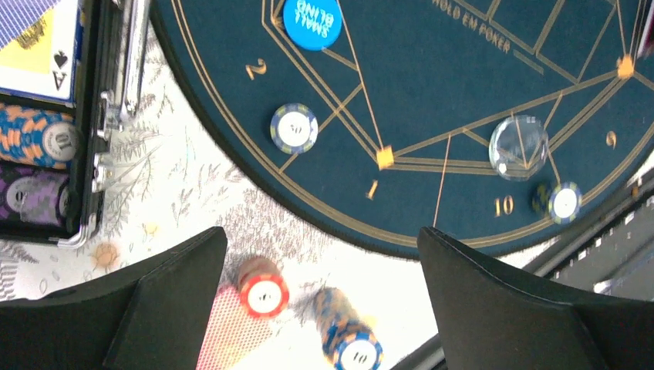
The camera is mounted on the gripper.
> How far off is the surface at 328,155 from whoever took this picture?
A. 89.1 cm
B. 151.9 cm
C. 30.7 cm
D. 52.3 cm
C
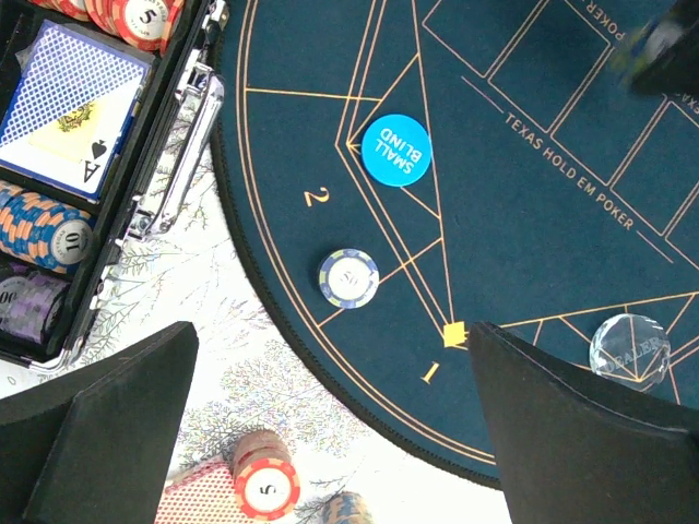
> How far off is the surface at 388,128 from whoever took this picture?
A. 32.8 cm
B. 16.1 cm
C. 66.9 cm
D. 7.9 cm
A
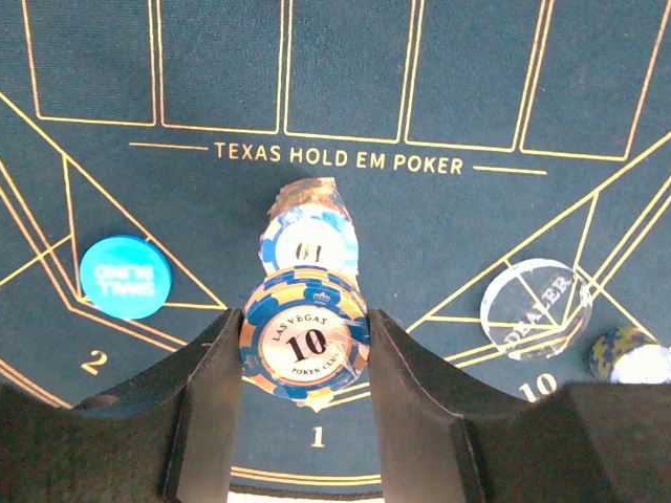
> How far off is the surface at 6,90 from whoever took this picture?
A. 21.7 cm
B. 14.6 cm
A
